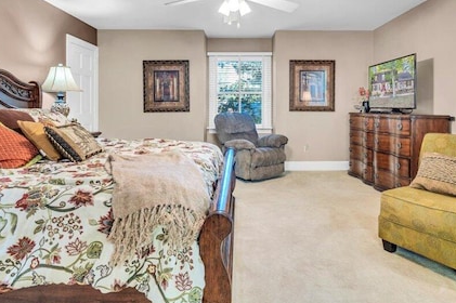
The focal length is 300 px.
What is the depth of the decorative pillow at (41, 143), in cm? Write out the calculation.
Edges: (19, 120), (57, 160)
Physical size ≈ 39.4 cm
Size in pixels = √((57 - 19)² + (160 - 120)²) = 55 px
Depth = focal length · physical size / size in pixels = 300 · 39.4 / 55 = 214.9 cm
